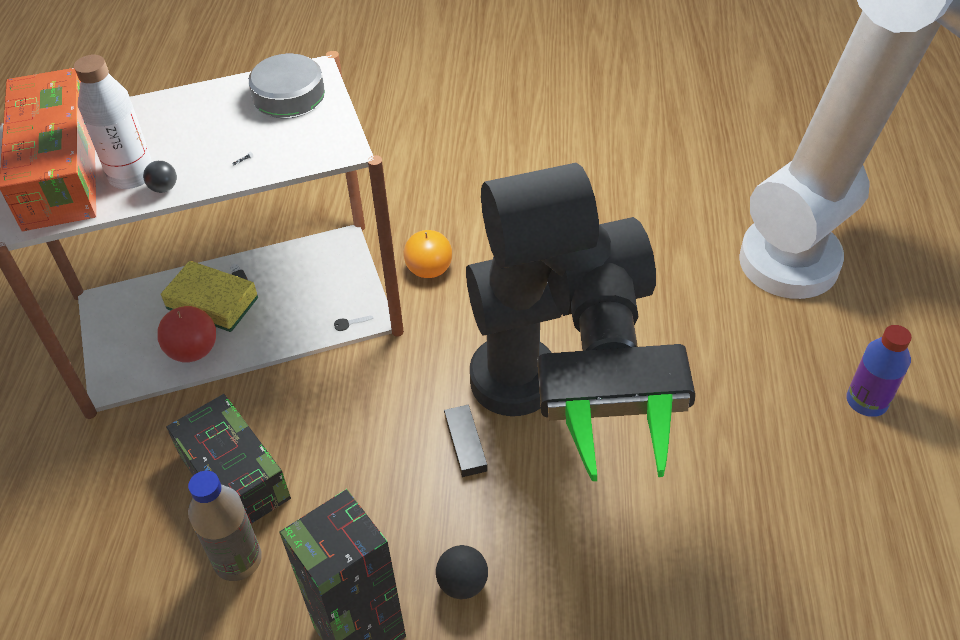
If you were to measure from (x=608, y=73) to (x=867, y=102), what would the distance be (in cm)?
64.1

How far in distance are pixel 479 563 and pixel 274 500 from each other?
25.8cm

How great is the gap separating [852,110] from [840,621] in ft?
1.84

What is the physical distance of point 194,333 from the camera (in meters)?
1.25

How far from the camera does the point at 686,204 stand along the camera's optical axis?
1.48 meters

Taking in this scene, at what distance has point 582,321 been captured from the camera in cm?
95.1

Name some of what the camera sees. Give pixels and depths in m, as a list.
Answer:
- ball (160, 176): 1.051 m
- key (346, 323): 1.328 m

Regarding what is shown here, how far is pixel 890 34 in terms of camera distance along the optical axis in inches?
40.84

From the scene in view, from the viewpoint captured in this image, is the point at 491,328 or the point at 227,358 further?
the point at 227,358

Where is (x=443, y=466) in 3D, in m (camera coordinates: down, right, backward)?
(0.175, -0.044, -1.193)

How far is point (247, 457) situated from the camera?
1132mm

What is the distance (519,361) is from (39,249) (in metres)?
0.75

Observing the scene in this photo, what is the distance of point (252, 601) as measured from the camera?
1088 mm

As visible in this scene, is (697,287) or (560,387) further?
(697,287)

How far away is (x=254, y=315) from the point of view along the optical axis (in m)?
1.34

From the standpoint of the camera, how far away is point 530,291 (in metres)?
1.05

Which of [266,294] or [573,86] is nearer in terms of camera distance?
[266,294]

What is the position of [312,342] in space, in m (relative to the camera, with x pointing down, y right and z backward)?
(0.030, -0.220, -1.312)
